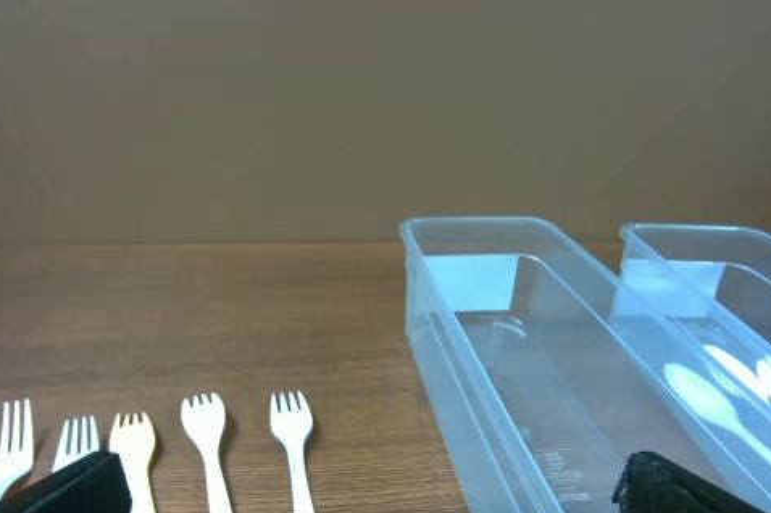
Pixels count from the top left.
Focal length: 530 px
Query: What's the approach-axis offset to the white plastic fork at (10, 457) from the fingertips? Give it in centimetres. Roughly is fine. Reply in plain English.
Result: It's 17 centimeters.
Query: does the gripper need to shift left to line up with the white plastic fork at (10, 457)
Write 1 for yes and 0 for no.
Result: 1
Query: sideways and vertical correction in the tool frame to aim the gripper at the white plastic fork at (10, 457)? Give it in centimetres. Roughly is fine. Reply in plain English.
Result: Move the gripper 23 centimeters left and 16 centimeters down.
